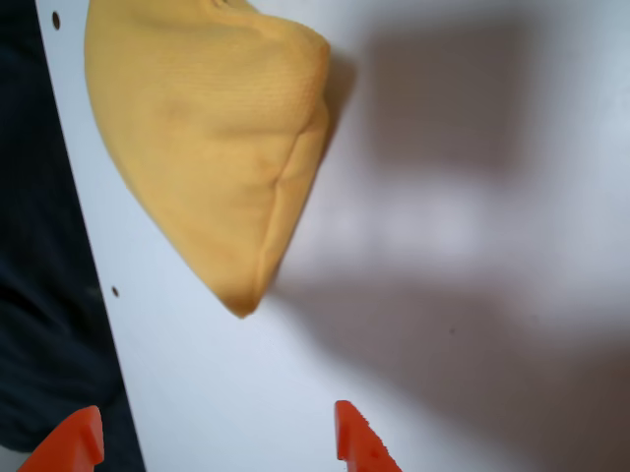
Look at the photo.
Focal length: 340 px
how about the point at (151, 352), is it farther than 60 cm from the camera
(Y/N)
N

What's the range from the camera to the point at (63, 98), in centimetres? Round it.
It's about 21 cm away.

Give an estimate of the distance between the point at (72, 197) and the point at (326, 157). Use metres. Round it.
The distance is about 0.35 m.

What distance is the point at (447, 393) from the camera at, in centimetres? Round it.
The camera is 13 cm from the point at (447, 393).

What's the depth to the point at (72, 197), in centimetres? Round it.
The camera is 36 cm from the point at (72, 197).

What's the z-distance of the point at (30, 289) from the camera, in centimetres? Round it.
I'd say 40 cm.

